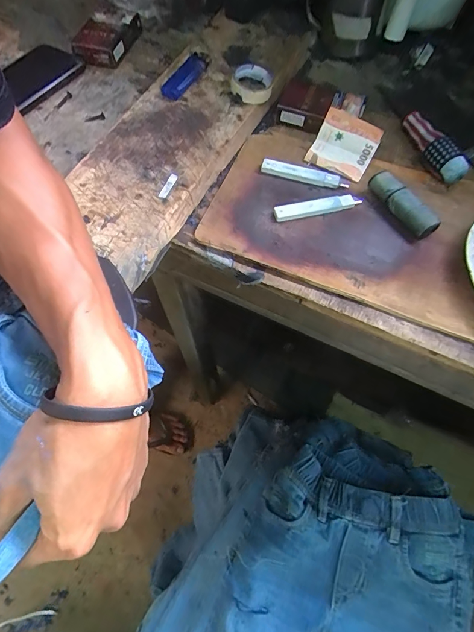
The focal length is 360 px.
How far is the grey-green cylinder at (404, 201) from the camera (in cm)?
36.3
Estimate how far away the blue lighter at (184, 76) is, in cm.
43.2
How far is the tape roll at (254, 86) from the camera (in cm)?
42.0
